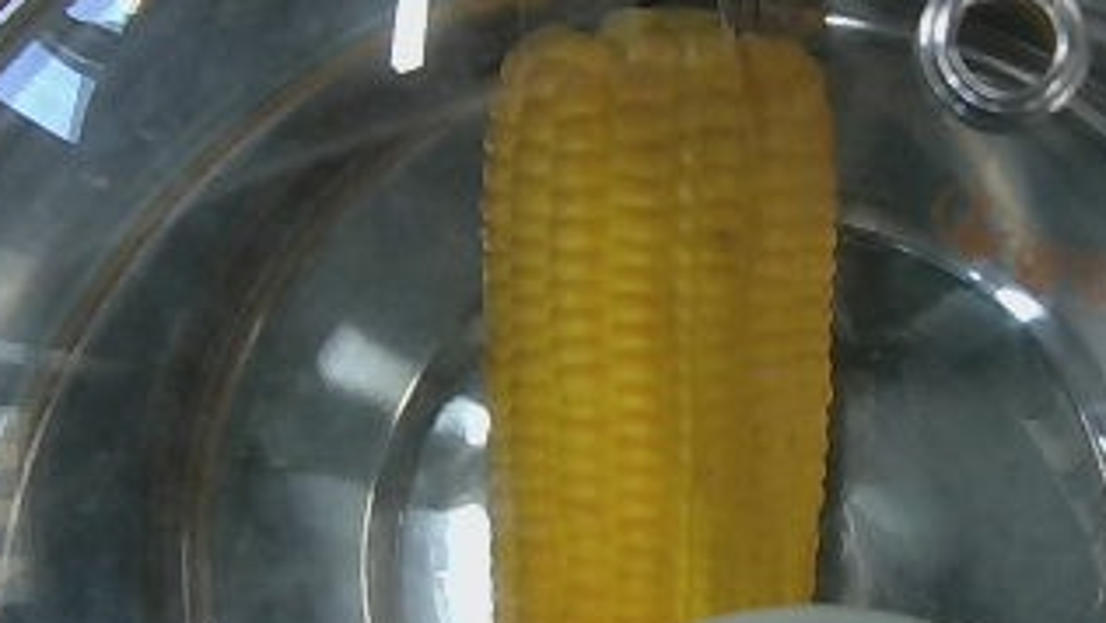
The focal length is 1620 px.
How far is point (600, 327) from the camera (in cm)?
22.1
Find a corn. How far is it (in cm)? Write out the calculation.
Position in the image: (659, 148)
Endpoints: (488, 376), (831, 376)
Size in the image = 831 - 488 = 343 px
True size ≈ 4.9 cm
Depth = focal length * true size / size in the image = 1620 * 4.9 / 343 = 23.1 cm
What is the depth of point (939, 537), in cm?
28.5
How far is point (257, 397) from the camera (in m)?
0.238
